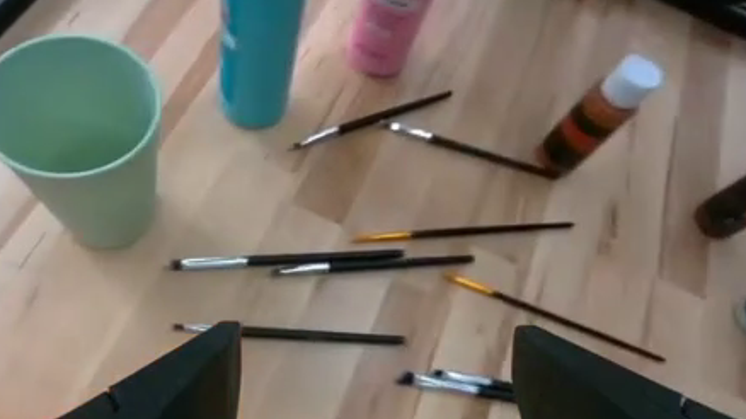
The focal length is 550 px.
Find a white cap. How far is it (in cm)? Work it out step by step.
Pixel: (634, 79)
Edges: (617, 67), (646, 96)
Size in pixels = √((646 − 617)² + (96 − 67)²) = 41 px
Physical size ≈ 2.5 cm
Distance = focal length × physical size / size in pixels = 550 × 2.5 / 41 = 33.5 cm
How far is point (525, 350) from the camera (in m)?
0.099
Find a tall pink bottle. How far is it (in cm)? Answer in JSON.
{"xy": [390, 21], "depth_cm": 38.2}
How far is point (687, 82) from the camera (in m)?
0.495
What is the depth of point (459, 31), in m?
0.469
